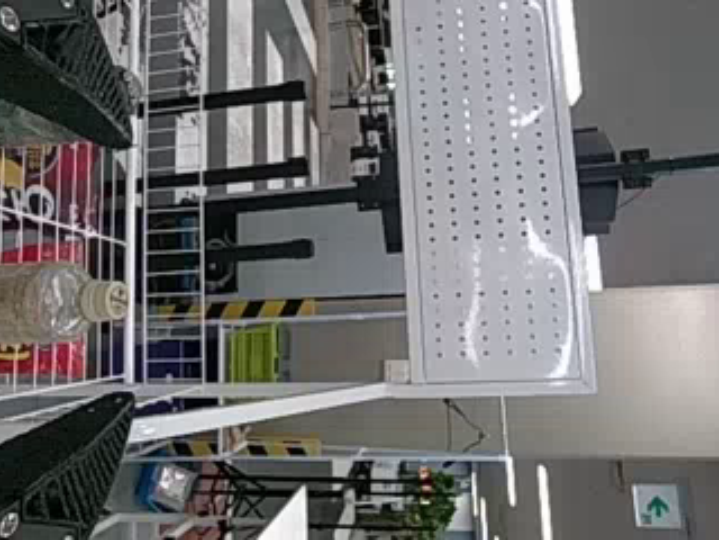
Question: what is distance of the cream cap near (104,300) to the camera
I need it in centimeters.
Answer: 34.4 cm

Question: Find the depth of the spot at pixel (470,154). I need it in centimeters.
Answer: 56.5 cm

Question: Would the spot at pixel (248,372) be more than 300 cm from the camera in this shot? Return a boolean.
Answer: false

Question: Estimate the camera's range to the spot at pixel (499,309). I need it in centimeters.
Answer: 54.2 cm

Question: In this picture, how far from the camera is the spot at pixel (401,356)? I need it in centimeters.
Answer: 216.4 cm

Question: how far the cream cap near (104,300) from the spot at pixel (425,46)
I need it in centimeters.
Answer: 45.7 cm

